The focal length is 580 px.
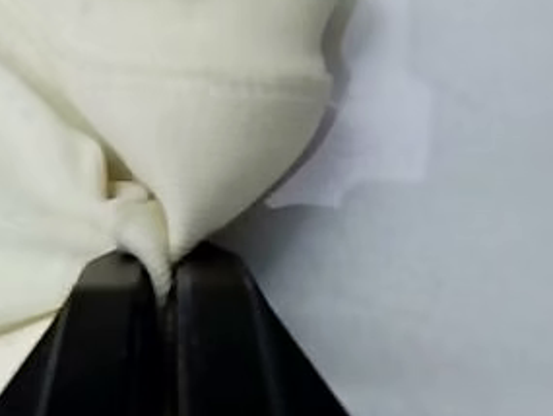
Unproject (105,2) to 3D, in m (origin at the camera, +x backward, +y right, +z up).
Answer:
(-0.098, -0.029, 0.034)

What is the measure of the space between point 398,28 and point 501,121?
0.078ft

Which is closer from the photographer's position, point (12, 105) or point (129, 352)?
point (129, 352)

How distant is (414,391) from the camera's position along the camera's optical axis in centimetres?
9.5

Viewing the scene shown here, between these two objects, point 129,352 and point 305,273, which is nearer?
point 129,352

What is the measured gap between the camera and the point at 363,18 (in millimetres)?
109

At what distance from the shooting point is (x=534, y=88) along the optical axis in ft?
0.34

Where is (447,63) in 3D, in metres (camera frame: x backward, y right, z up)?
(-0.105, 0.028, 0.024)

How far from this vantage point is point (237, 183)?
8.9 cm

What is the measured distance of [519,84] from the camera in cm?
10.3

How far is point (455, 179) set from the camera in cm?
10.1

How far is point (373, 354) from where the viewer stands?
97 mm

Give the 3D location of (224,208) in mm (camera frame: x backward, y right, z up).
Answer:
(-89, -8, 0)

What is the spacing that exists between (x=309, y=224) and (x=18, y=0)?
0.225ft

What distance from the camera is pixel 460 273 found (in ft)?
0.32

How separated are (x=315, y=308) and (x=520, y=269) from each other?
32 millimetres

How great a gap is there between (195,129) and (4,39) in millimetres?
50

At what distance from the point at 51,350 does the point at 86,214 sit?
0.113 feet

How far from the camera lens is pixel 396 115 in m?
0.10

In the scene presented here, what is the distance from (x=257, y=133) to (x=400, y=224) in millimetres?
30
